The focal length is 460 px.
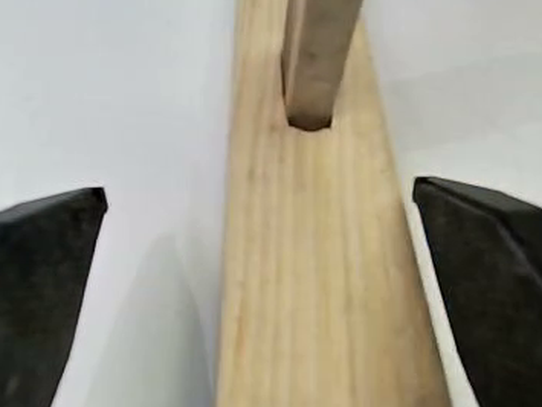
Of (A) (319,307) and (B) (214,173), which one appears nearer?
(A) (319,307)

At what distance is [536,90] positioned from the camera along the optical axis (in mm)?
153

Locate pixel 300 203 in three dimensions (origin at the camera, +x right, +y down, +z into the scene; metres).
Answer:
(0.006, 0.000, 0.097)

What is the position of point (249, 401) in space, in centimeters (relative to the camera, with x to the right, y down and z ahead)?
(-0.4, 3.2, 7.8)

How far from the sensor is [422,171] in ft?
0.434

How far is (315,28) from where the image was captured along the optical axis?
0.090 m

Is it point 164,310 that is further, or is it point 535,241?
point 164,310

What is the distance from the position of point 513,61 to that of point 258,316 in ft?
0.429

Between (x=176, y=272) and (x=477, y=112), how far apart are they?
4.01 inches

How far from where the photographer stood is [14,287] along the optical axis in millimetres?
63

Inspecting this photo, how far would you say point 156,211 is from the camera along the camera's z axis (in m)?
0.120

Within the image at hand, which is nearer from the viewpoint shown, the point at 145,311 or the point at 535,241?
the point at 535,241

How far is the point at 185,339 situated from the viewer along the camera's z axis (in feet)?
0.343

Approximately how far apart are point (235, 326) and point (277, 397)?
0.53 inches

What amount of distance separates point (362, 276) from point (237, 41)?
0.069m

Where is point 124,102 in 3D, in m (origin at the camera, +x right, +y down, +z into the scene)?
(-0.046, -0.032, 0.139)

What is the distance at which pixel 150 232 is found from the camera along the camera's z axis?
116mm

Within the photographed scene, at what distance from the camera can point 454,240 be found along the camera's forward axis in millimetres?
87

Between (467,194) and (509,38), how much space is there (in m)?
0.110

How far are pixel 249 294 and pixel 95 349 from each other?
0.040m

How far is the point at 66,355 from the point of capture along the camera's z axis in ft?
0.252
